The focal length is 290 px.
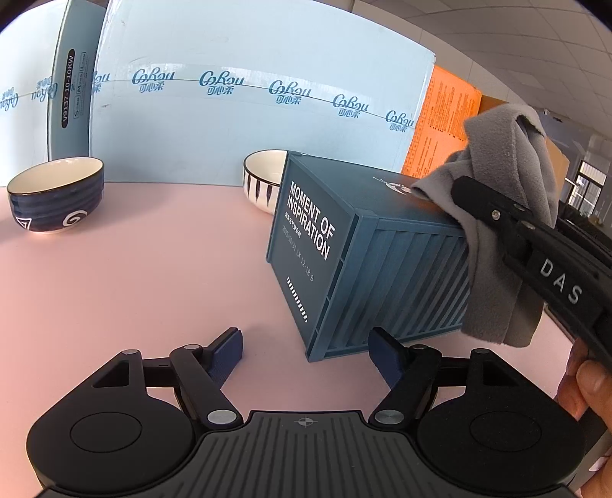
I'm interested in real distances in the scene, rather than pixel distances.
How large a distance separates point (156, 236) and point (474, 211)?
256 millimetres

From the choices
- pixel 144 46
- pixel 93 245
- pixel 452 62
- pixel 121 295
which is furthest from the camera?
pixel 452 62

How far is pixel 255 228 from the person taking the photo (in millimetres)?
295

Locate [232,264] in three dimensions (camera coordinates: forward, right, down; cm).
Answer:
(23.7, -6.2, 0.0)

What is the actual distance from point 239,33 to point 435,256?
339 millimetres

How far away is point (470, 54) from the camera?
10.505 feet

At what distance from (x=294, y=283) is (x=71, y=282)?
0.577ft

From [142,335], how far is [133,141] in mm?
281

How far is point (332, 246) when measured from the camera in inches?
5.70

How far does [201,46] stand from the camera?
25.8 centimetres

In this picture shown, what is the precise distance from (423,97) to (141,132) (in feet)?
1.380

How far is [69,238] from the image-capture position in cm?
20.3

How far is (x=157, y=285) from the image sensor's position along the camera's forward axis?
19.3 centimetres

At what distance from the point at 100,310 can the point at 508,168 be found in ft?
0.851

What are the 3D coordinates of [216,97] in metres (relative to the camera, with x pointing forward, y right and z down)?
(0.304, -0.113, -0.210)

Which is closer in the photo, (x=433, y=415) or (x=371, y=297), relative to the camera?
(x=433, y=415)

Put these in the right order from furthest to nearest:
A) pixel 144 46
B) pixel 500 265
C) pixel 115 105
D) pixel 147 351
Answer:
pixel 115 105 > pixel 144 46 > pixel 147 351 > pixel 500 265

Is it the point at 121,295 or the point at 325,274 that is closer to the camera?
the point at 325,274

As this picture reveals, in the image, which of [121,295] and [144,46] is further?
[144,46]

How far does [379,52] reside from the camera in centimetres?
31.7

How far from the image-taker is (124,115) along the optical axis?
10.81 inches

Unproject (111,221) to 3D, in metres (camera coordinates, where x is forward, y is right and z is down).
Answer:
(0.243, -0.200, -0.044)

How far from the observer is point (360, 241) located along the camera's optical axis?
128mm
